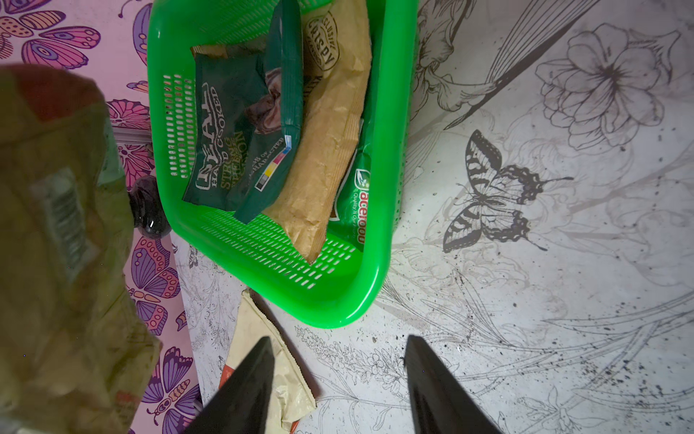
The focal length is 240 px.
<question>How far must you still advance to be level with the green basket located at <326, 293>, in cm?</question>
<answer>7.4 cm</answer>
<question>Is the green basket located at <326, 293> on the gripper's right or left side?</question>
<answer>left</answer>
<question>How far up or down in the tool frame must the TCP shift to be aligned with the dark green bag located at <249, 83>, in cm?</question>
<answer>up: 8.7 cm</answer>
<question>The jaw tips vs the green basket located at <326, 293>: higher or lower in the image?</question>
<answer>lower</answer>
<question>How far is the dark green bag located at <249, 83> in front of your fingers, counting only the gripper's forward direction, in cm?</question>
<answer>22.9 cm</answer>
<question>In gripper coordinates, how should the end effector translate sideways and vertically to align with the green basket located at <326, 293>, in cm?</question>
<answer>left: 1.2 cm; down: 4.3 cm</answer>
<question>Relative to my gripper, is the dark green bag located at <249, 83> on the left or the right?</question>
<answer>left</answer>
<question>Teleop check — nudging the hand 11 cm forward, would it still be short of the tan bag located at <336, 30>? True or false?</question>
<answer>true</answer>
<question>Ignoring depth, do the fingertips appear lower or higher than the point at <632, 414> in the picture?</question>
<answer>higher</answer>
